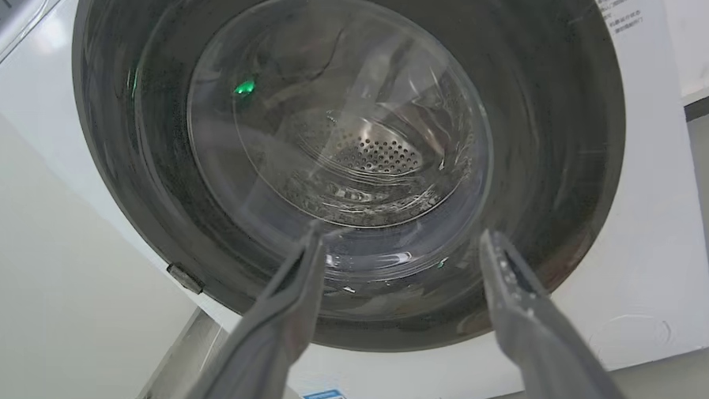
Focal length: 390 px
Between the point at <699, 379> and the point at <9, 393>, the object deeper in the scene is the point at <9, 393>.
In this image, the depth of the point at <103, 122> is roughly 392 millimeters.
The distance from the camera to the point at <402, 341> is 465 millimeters.
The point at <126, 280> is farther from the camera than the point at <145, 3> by 947 millimeters.
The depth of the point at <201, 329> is 1434 millimeters.
